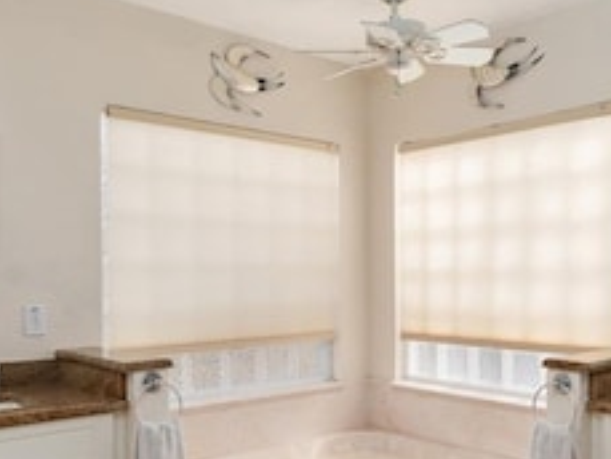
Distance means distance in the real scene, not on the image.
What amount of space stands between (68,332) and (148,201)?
657 mm

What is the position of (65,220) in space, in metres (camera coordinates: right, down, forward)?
(-0.94, -0.02, 2.87)

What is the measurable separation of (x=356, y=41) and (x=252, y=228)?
104 cm

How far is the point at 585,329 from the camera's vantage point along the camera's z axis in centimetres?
282

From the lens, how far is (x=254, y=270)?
3.45 metres

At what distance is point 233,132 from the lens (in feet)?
11.1

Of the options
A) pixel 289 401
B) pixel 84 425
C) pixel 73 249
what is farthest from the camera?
pixel 289 401

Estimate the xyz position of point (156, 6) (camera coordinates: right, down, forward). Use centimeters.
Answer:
(-61, -94, 312)

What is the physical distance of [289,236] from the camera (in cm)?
357

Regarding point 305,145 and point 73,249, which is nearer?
point 73,249

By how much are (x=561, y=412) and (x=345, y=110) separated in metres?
2.14

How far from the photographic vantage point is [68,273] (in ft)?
9.36

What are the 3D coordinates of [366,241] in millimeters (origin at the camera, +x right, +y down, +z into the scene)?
(369, 83, 3861)

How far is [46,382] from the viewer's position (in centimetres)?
275

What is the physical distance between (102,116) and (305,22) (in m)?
0.97

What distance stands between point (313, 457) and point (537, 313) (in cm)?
131

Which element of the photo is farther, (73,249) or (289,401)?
(289,401)

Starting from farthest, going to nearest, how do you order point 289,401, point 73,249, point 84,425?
1. point 289,401
2. point 73,249
3. point 84,425

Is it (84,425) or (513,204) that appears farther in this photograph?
(513,204)

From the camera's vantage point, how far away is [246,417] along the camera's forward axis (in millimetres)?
3298

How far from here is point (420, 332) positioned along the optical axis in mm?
3508

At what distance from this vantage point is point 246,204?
135 inches

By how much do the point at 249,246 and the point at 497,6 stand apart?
62.6 inches
